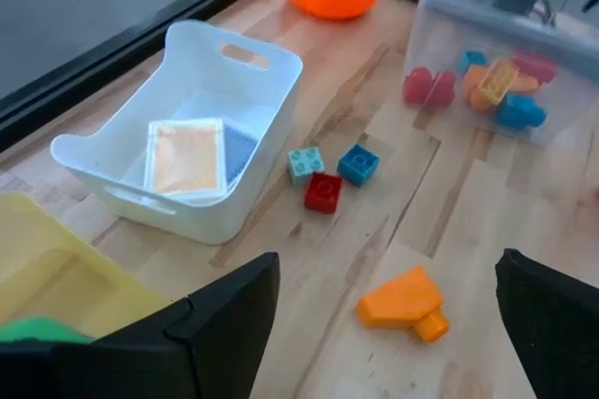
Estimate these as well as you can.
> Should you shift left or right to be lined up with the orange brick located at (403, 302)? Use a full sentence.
Aligning the TCP with the orange brick located at (403, 302) requires a shift to the right.
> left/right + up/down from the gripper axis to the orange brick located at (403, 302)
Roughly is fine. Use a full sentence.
Move the gripper 1 inch to the right and 5 inches down.
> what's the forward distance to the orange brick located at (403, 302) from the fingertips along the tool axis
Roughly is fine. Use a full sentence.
The orange brick located at (403, 302) lies ahead of the gripper tips, along the gripper axis, by 6 inches.
